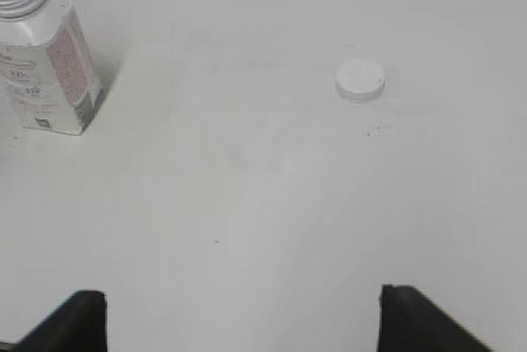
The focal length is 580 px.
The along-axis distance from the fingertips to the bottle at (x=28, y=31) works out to 31.0 centimeters.
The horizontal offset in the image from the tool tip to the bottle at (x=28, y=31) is 13.8 centimeters to the left.
